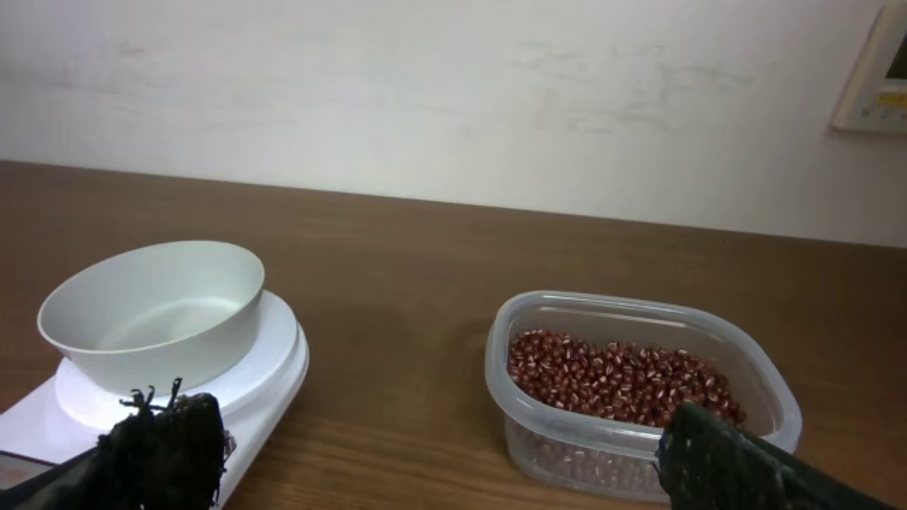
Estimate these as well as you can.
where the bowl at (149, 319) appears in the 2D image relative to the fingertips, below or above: above
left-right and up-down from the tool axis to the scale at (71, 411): left: 8.6 inches; down: 4.7 inches
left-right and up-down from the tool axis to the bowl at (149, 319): left: 8.3 inches; down: 4.1 inches
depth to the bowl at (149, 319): 12.6 inches
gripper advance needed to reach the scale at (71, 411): 5.0 inches
